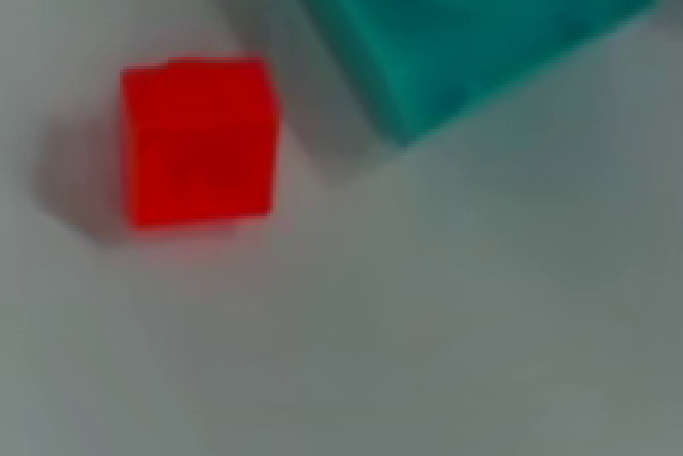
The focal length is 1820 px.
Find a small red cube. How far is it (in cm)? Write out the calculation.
Pixel: (202, 118)
Edge pixels: (202, 61), (202, 223)
Apparent size = 223 - 61 = 162 px
Actual size ≈ 1.8 cm
Depth = focal length · actual size / apparent size = 1820 · 1.8 / 162 = 20.2 cm
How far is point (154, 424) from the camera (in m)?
0.200
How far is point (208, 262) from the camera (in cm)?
20.2
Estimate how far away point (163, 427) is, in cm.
20.0
